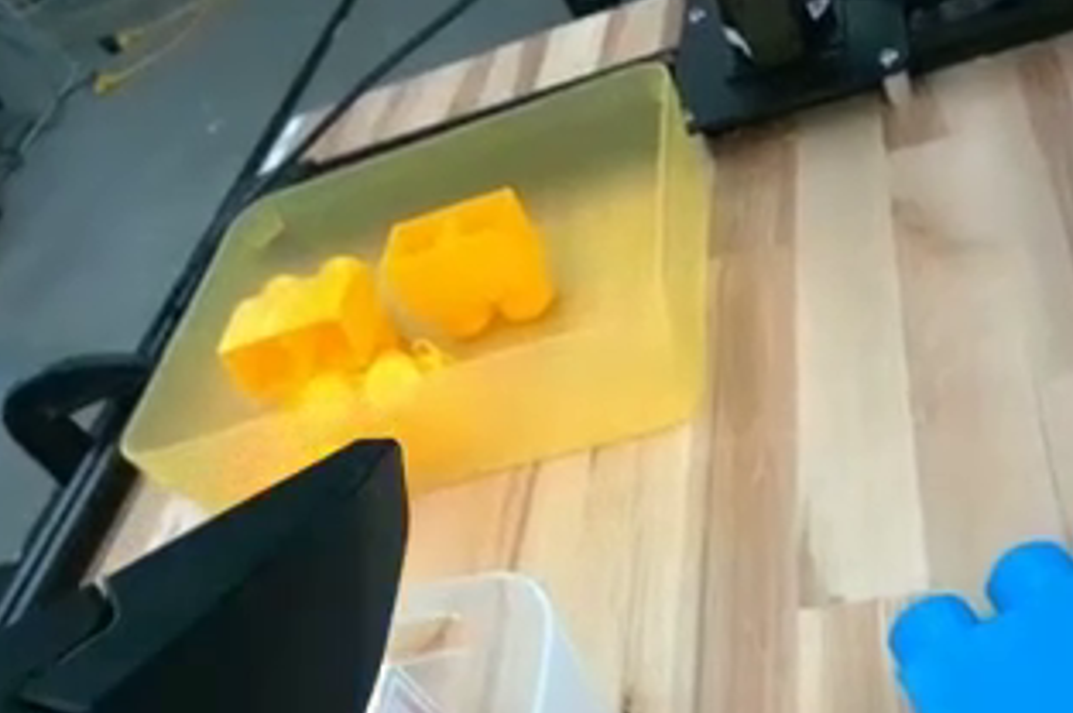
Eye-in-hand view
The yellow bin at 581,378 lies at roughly 43.0 centimeters from the camera.
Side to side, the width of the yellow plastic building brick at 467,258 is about 7.4 centimeters.
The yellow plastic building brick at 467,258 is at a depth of 51.1 centimeters.
